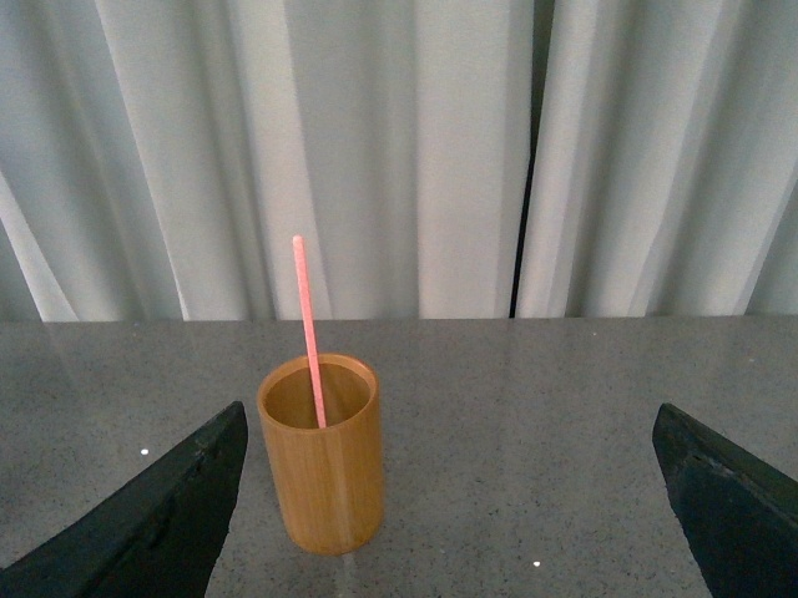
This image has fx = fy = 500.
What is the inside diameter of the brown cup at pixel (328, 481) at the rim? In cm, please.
8 cm
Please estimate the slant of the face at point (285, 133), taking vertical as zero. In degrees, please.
3 deg
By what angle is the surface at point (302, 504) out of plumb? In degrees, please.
1 deg
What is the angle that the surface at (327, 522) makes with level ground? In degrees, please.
87 deg
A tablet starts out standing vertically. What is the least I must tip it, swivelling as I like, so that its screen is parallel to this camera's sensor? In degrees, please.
30 deg
